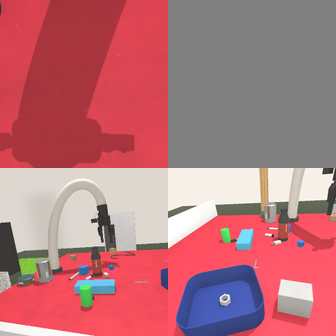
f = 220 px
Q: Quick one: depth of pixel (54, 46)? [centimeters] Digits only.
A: 25.6
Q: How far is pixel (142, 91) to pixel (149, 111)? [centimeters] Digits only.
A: 2.4
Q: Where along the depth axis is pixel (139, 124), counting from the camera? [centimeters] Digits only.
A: 25.3
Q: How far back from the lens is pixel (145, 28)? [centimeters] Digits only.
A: 25.5
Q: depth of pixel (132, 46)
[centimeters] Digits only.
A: 25.4
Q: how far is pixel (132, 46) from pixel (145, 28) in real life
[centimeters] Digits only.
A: 2.5
